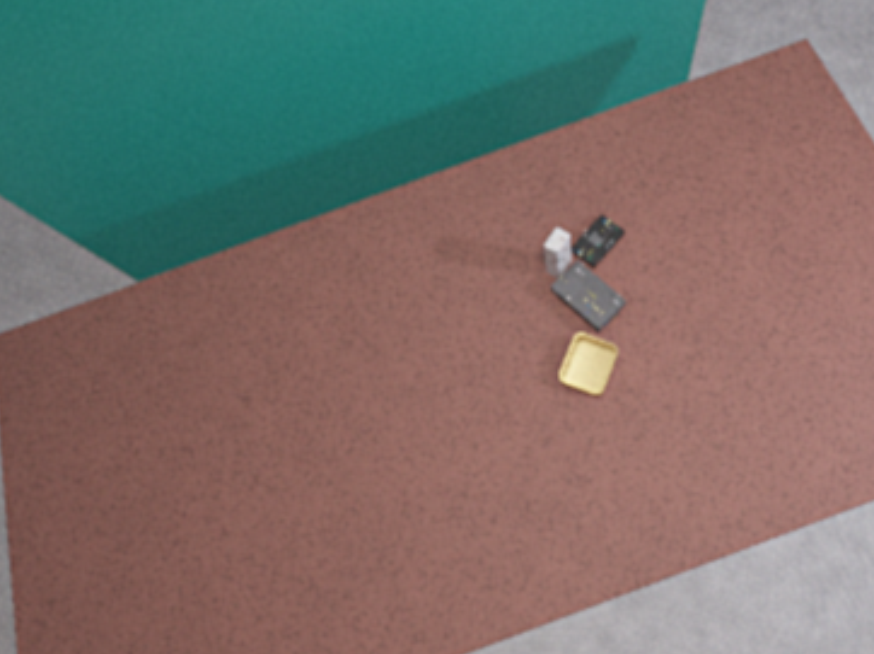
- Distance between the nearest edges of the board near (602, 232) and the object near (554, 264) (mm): 12
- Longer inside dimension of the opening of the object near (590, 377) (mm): 66
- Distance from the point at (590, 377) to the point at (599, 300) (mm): 104
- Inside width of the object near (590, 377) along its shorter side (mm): 55
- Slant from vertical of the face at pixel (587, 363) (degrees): 90
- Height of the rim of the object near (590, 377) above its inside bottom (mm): 18
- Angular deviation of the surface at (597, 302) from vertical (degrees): 89
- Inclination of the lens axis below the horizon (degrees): 69
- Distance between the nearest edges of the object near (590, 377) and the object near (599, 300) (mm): 12
